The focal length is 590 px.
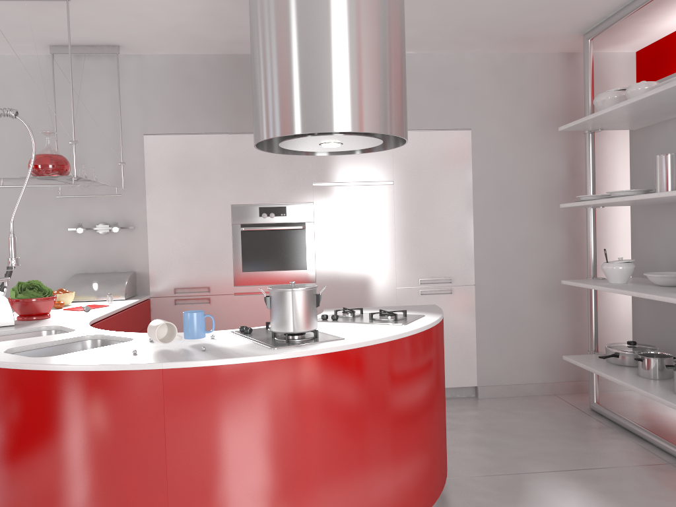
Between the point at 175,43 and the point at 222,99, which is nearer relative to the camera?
the point at 175,43

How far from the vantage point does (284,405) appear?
1982 millimetres

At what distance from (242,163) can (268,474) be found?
2718 millimetres

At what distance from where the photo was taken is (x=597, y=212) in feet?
14.7

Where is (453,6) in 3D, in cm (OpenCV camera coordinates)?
(68, -146, 347)

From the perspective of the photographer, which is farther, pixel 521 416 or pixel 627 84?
pixel 627 84

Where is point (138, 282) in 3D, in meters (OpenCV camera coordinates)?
(-1.44, 0.21, 4.21)

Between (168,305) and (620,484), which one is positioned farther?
(168,305)

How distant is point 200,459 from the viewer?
6.24ft

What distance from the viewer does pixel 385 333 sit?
229cm

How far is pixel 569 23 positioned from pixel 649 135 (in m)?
0.91

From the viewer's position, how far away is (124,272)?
162 inches

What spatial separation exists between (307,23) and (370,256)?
240 cm

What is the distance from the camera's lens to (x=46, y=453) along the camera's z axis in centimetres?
192

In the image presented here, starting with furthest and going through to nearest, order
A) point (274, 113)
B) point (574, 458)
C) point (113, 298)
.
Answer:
point (113, 298), point (574, 458), point (274, 113)

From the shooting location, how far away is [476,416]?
402cm

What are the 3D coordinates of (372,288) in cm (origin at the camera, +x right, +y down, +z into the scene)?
(26, 26, 436)

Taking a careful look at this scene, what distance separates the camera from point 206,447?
6.25ft

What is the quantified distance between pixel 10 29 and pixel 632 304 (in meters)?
4.47

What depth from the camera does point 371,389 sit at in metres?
2.17

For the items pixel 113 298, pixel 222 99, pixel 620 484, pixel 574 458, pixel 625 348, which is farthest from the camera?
pixel 222 99

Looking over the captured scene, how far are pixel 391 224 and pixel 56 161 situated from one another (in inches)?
89.5

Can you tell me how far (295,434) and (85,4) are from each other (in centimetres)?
269
